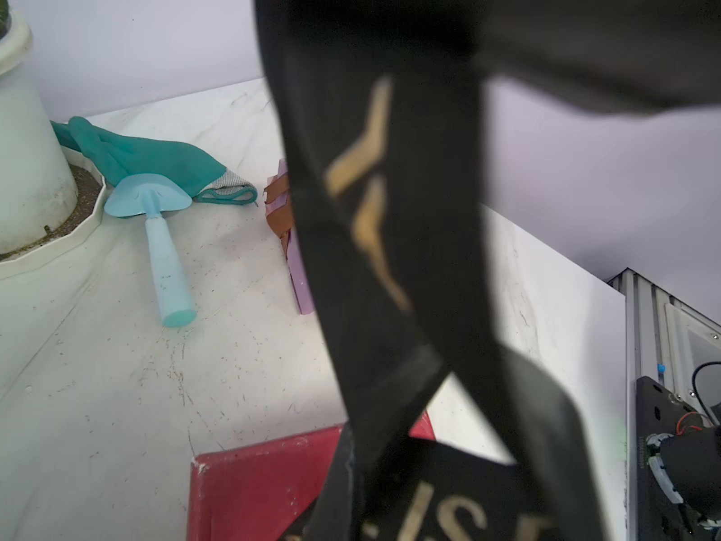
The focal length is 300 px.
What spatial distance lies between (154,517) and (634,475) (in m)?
0.410

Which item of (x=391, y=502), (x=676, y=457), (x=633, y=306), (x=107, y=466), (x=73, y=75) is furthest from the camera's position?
(x=633, y=306)

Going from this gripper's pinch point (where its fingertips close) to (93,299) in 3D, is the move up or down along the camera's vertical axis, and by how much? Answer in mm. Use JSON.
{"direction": "up", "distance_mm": 26}

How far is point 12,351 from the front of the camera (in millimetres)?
226

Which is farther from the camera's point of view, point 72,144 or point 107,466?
point 72,144

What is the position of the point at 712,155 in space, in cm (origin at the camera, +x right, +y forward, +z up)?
(45.8, 38.5, 14.0)

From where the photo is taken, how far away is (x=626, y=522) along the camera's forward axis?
10.54 inches

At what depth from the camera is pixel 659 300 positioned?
0.481 m

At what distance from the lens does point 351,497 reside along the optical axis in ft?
0.223

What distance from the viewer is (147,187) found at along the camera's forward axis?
31.4 centimetres

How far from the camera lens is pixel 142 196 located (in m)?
0.300

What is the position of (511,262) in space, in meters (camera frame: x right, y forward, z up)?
(0.222, 0.442, 0.012)

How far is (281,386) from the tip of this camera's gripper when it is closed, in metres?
0.183

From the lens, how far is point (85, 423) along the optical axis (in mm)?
212

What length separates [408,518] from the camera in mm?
63

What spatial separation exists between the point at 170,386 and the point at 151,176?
8.95 inches

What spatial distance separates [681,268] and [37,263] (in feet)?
2.644

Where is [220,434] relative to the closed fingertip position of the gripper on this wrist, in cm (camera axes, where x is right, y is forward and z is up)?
(-10.6, 13.3, -6.5)

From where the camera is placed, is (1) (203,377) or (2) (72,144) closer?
(1) (203,377)

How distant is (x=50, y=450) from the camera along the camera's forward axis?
0.200 metres

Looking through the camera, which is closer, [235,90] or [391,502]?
[391,502]

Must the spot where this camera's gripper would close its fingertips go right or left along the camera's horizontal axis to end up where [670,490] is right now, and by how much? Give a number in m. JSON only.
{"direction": "right", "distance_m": 0.280}

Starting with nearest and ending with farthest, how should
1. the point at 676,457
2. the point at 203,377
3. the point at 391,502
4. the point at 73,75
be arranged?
the point at 391,502 → the point at 203,377 → the point at 676,457 → the point at 73,75

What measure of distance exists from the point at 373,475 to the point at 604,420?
37.5 cm

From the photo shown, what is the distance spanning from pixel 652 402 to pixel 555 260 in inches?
8.05

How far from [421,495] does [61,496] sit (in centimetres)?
24.7

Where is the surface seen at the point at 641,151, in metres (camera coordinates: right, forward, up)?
(0.399, 0.421, 0.158)
